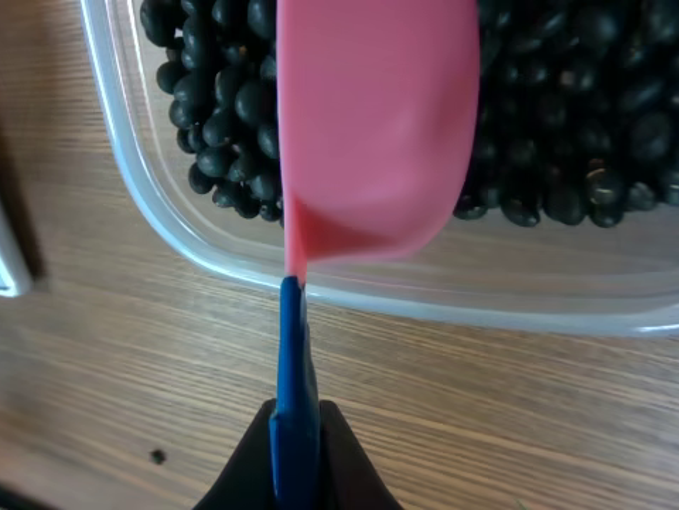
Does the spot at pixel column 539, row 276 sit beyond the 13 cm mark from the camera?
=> Yes
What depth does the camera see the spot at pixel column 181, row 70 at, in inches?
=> 4.7 in.
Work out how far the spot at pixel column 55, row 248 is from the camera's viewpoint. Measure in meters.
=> Roughly 0.264 m from the viewpoint.
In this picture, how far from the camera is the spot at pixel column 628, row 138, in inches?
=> 4.3 in, roughly.
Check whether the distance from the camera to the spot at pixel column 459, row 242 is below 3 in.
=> No
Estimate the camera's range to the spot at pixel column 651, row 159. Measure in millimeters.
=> Depth: 107 mm.
